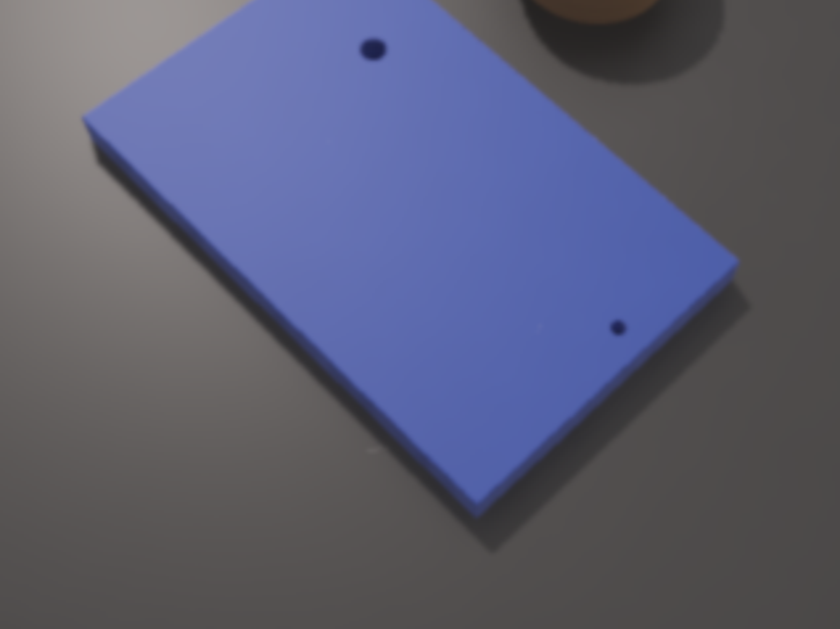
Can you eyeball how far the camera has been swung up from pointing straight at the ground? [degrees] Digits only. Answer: 27
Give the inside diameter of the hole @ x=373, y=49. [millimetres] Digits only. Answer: 10
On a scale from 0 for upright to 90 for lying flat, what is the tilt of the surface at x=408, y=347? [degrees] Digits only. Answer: 90
